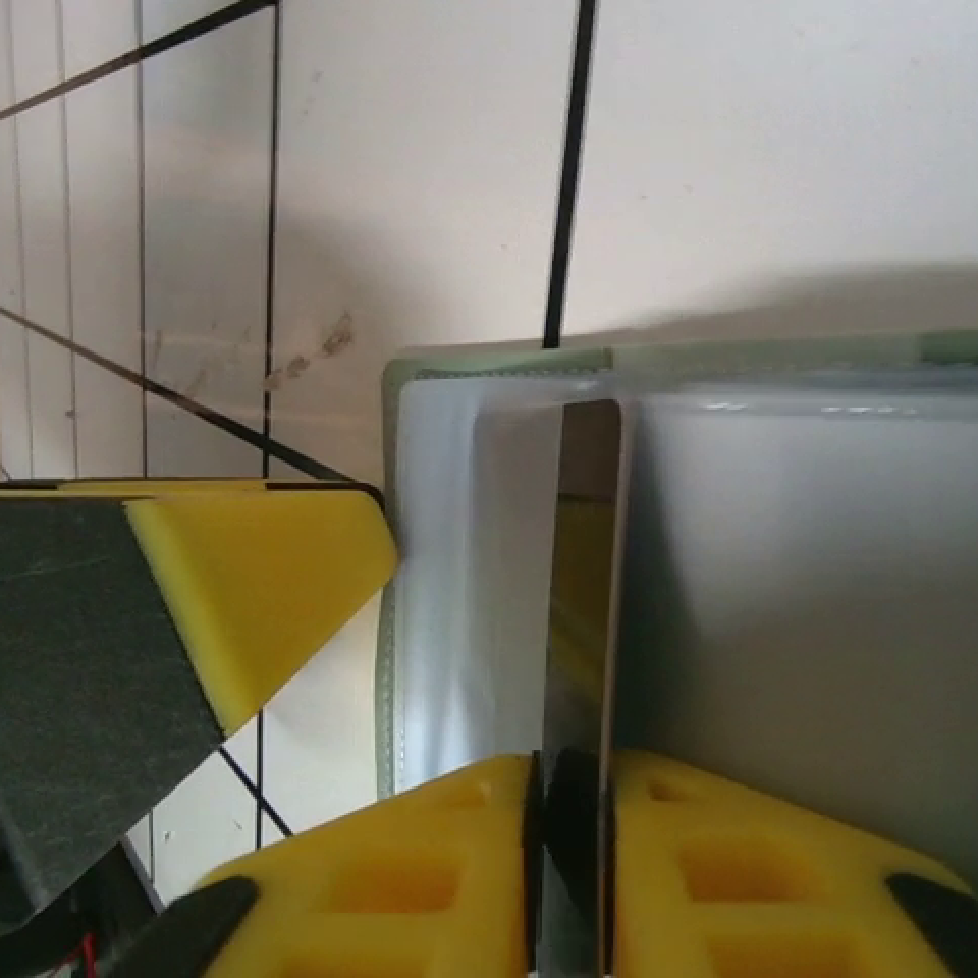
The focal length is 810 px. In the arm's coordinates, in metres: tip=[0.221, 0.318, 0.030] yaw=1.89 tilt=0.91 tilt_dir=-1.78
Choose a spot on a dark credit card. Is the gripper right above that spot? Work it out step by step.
Dark credit card: pixel (579, 589)
Going straight down, the gripper lands at: (569, 794)
Gap right in the picture ≈ -0.009 m
Gap up in the picture ≈ 0.022 m
Picture right, in the arm's axes = (cos(yaw), sin(yaw)) = (cos(1.89), sin(1.89)) = (-0.314, 0.949)
Picture up, in the arm's axes = (-sin(yaw), cos(yaw)) = (-0.949, -0.314)
Move = gap right × picture right + gap up × picture up = -0.009 × (-0.314, 0.949) + 0.022 × (-0.949, -0.314) = (-0.018, -0.015) m
Goal = tip + move = (0.221, 0.318) + (-0.018, -0.015) = (0.203, 0.303) m
Distance to move = √((-0.018)² + (-0.015)²) = 0.023 m
Lined up (within 0.02 m)? 0.023 ≥ 0.02, so no
